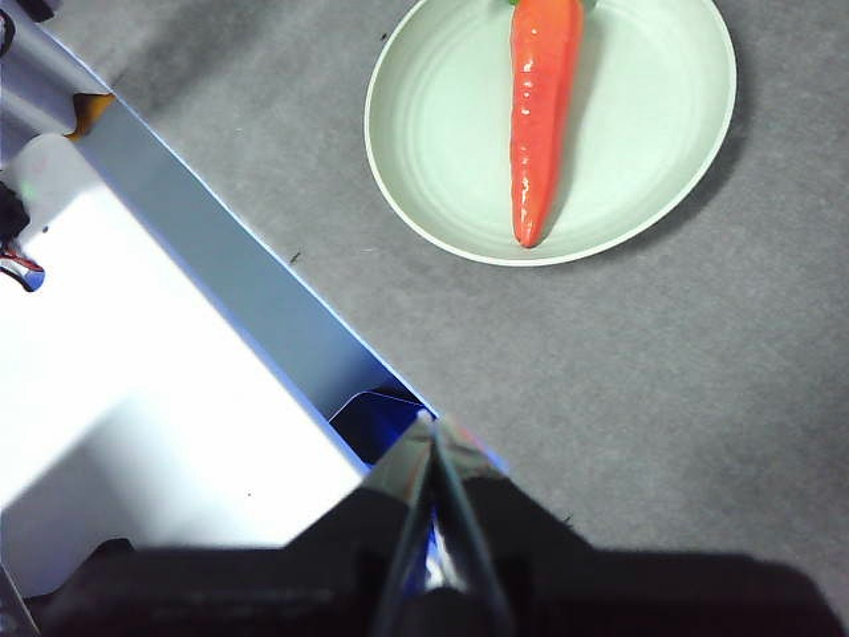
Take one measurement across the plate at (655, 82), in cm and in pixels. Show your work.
True size ~ 18.9 cm
Edges: (365, 132), (724, 132)
Apparent size = 724 - 365 = 359 px
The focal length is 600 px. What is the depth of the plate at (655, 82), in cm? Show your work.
Distance = focal length * true size / apparent size = 600 * 18.9 / 359 = 31.6 cm
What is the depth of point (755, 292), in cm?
29.3
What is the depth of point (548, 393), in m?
0.308
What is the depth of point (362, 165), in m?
0.371
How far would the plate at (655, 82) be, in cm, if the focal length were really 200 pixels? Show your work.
Distance = focal length * true size / apparent size = 200 * 18.9 / 359 = 10.5 cm
